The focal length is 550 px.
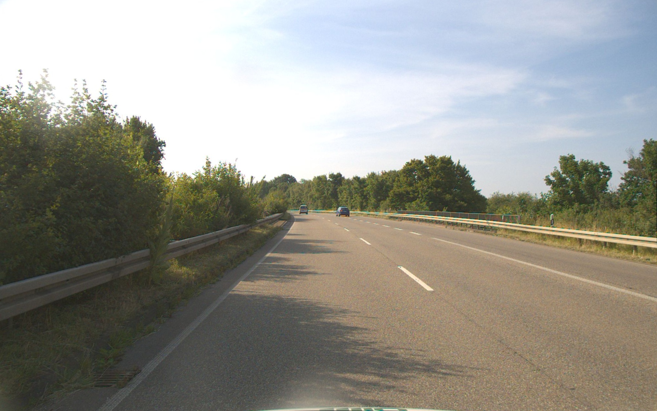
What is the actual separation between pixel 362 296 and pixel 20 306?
5.66 meters

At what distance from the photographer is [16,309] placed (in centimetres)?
497

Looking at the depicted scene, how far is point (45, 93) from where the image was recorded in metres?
7.12

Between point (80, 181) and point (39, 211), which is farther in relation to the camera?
point (80, 181)

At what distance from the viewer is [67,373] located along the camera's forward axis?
4.62m

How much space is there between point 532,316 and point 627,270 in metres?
8.32

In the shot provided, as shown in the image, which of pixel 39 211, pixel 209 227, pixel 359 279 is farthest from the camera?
pixel 209 227

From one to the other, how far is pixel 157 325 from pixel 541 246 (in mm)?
19590

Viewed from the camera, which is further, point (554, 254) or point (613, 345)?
point (554, 254)

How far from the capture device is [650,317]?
7894 mm

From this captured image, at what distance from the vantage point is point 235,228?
716 inches

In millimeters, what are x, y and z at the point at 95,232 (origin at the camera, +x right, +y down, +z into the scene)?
(-2647, 325, 6146)

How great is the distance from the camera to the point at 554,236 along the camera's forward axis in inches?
1011

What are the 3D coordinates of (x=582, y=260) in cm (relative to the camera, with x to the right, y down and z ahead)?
(774, 171, 1718)

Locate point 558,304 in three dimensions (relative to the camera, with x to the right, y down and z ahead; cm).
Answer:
(362, 158, 891)

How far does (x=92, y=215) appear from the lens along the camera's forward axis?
649 centimetres

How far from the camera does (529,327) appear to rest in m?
7.23

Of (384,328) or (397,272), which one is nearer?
(384,328)

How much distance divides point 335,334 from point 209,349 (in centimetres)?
151

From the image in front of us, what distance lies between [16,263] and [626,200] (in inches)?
1227

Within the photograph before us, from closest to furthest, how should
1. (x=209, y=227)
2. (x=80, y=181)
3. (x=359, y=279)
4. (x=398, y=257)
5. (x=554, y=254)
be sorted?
(x=80, y=181), (x=359, y=279), (x=209, y=227), (x=398, y=257), (x=554, y=254)

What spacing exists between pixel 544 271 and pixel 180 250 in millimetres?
8607

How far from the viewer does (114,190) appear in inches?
287
